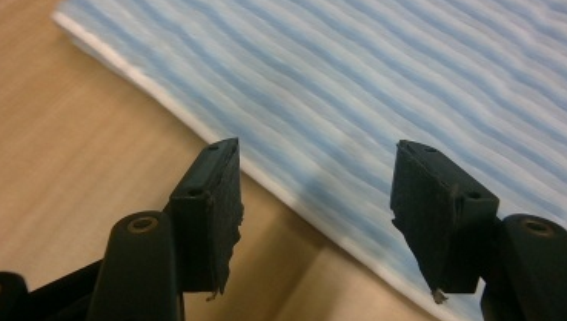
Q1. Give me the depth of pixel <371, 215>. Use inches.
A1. Looks like 5.7 inches.

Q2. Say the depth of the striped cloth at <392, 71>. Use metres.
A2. The striped cloth at <392, 71> sits about 0.169 metres away.

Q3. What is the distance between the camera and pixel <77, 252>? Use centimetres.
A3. Looks like 13.8 centimetres.

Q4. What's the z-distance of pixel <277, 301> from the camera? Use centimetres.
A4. 13.6 centimetres from the camera.

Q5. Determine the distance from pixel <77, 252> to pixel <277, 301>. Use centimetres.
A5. Looks like 8.4 centimetres.

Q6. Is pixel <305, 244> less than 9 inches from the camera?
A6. Yes

